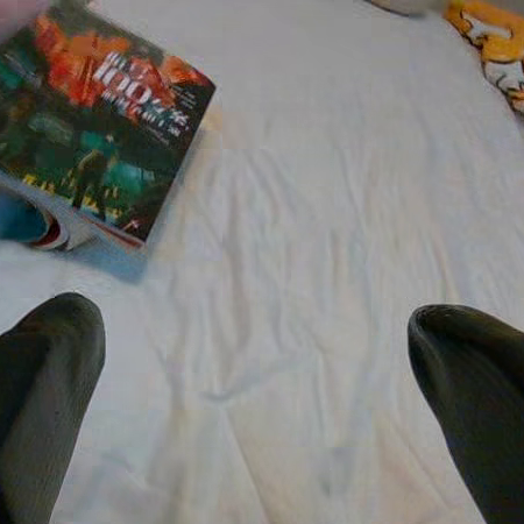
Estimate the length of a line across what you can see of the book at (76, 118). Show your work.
Physical size ~ 15.8 cm
Opposite edges: (2, 44), (162, 203)
Apparent size = sqrt((162 - 2)**2 + (203 - 44)**2) = 226 px
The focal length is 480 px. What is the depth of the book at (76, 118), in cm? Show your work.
Distance from the camera = focal length * physical size / apparent size = 480 * 15.8 / 226 = 33.6 cm
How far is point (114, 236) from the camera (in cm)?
29.8
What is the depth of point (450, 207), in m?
0.500
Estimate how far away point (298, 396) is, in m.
0.300
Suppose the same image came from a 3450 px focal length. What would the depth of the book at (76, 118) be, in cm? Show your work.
Distance from the camera = focal length * physical size / apparent size = 3450 * 15.8 / 226 = 241.2 cm
